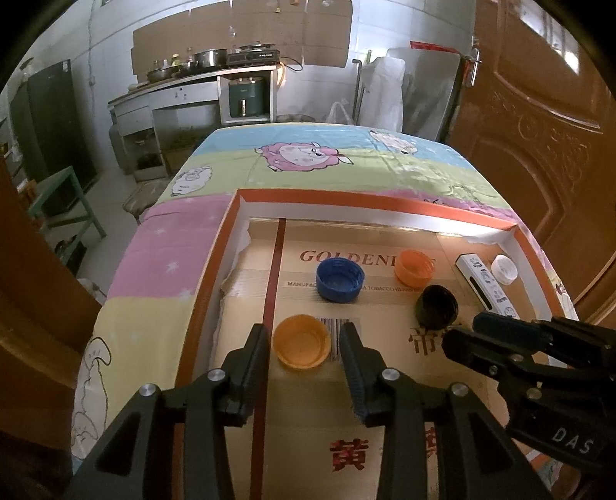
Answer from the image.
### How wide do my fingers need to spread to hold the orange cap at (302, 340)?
The orange cap at (302, 340): about 31 millimeters.

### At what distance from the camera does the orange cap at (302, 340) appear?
Depth: 127 millimeters.

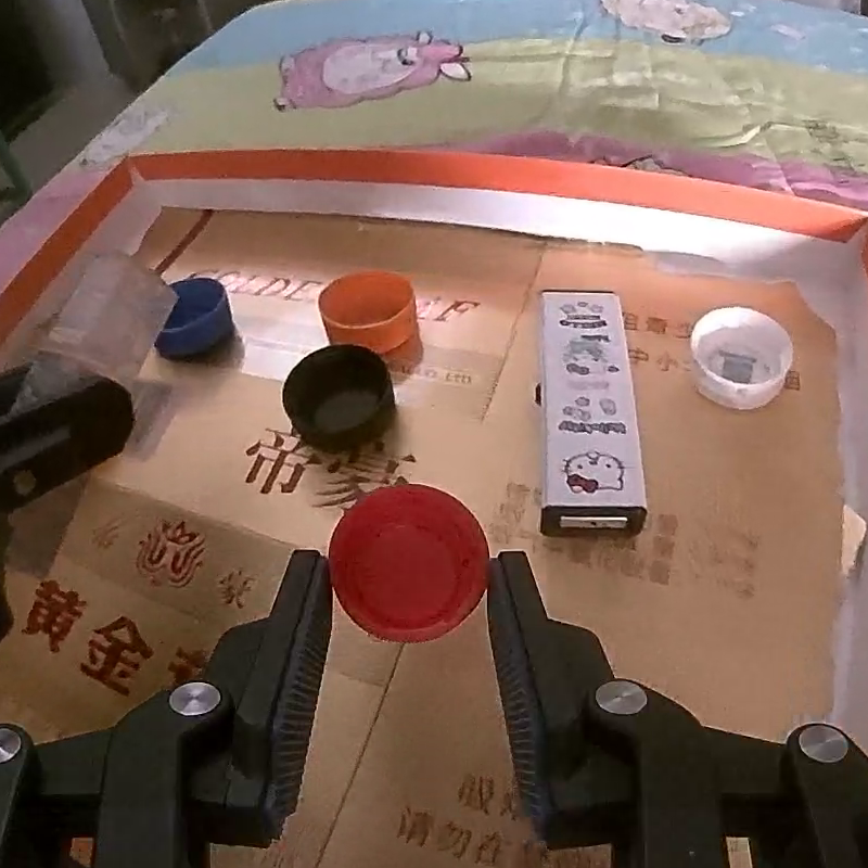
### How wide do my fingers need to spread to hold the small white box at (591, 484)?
The small white box at (591, 484): about 24 millimeters.

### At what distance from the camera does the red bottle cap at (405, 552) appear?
Depth: 126 millimeters.

